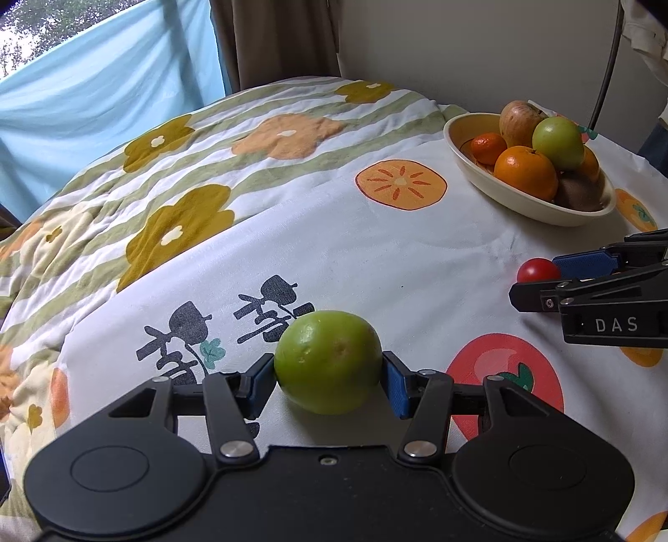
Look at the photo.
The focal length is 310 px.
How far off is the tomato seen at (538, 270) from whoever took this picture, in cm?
It's about 16.9 cm away.
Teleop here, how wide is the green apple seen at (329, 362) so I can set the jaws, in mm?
About 45 mm across.
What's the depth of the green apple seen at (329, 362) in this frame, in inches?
4.7 in from the camera.
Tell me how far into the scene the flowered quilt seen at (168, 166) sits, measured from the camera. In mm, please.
The depth is 707 mm.
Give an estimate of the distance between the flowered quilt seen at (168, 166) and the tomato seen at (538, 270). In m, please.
Close to 0.841 m.
